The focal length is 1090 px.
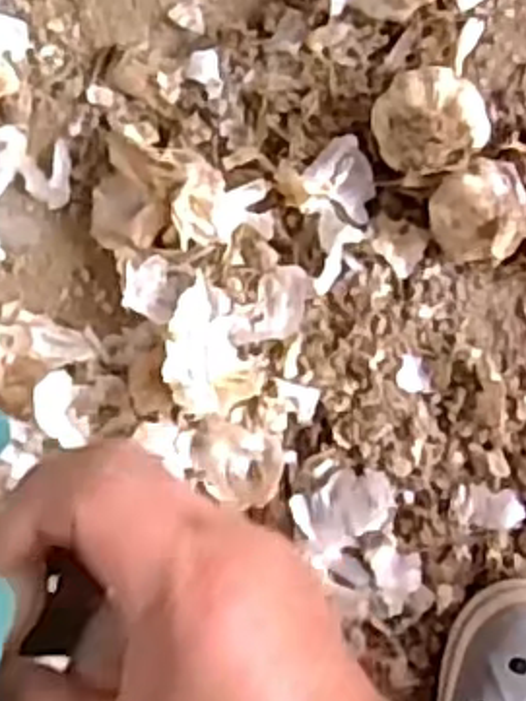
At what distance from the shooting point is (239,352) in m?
0.565

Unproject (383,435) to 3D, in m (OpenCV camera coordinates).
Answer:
(0.062, 0.043, 0.567)

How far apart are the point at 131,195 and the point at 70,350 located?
8.4cm

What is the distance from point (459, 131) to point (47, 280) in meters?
0.224

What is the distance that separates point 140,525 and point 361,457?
27.9 cm

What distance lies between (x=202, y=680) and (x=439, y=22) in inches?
15.62

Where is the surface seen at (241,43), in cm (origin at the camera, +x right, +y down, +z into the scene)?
(-1.1, -16.3, 56.9)

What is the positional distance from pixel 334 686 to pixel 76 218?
12.78 inches

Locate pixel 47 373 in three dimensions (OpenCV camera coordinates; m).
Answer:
(-0.106, 0.011, 0.549)

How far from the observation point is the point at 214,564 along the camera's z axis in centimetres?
30.1

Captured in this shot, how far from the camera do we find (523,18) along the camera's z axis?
22.97 inches

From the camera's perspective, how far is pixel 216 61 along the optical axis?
56.4cm

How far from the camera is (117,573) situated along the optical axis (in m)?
0.294

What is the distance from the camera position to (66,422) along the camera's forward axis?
0.547m

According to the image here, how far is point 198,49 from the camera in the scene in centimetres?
56.6

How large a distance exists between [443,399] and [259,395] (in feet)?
0.321

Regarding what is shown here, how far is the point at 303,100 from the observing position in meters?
0.569

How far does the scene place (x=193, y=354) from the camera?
0.532 metres
